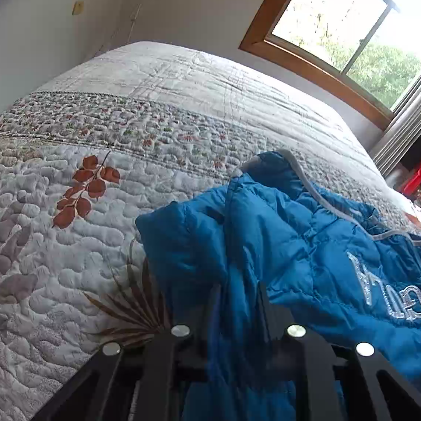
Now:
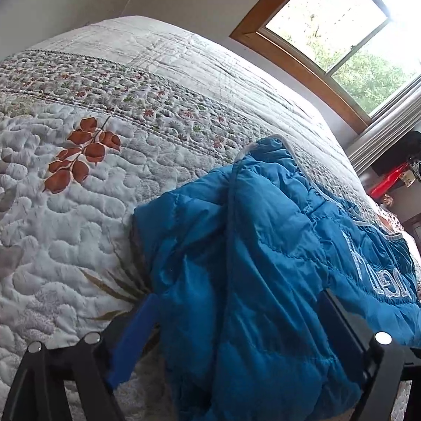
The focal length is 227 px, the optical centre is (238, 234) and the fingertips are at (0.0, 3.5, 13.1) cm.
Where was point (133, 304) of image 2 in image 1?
[128, 322]
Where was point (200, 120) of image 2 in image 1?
[200, 142]
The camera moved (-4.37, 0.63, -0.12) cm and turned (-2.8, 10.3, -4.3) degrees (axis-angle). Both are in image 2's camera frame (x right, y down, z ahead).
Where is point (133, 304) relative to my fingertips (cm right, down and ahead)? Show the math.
Same point in image 1: (128, 322)
Lens distortion: too large to triangulate
Estimated depth ≈ 13.5 cm
Right of the camera ≈ -7.0 cm
Down from the camera ≈ 4.7 cm
Offset = (right, down, depth) - fingertips = (-7.0, 4.7, 13.5) - (0.0, 3.5, 13.1) = (-7.0, 1.2, 0.4) cm
Would the fingertips close on that exact spot? no
